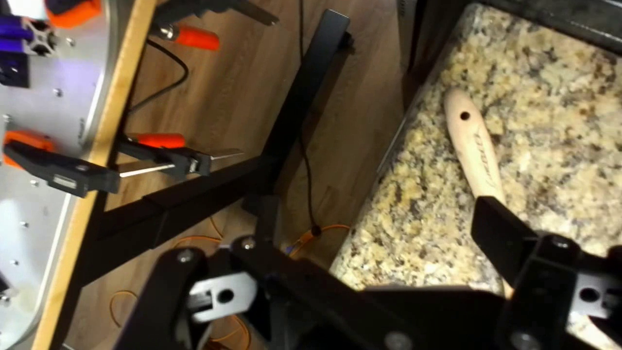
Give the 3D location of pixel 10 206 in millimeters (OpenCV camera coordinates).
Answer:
(-266, 27, 314)

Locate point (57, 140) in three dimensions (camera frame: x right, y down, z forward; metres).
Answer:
(-0.205, -0.028, 0.286)

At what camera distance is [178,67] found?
115.8cm

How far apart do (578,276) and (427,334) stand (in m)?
0.05

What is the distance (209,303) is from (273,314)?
0.02 m

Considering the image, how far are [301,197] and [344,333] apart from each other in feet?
3.79

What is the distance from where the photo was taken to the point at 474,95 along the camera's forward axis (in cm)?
24.6

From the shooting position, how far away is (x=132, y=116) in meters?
1.24

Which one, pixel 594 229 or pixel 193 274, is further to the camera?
pixel 594 229

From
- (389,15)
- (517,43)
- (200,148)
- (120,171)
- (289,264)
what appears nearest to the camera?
(289,264)

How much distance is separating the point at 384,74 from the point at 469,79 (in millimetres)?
884

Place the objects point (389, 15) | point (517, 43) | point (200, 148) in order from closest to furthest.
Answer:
point (517, 43), point (389, 15), point (200, 148)

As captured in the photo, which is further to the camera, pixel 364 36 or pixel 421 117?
pixel 364 36

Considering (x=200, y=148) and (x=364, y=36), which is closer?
(x=364, y=36)

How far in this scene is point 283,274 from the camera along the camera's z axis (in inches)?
3.69

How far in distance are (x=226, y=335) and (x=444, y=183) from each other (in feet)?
4.53

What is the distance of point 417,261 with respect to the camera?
0.904 ft

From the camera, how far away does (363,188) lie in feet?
3.88

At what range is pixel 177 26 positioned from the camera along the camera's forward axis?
332 mm

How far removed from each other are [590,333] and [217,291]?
0.909 feet

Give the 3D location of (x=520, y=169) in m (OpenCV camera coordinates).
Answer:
(0.143, -0.004, 0.246)

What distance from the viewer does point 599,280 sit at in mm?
111

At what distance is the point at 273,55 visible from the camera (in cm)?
107.9
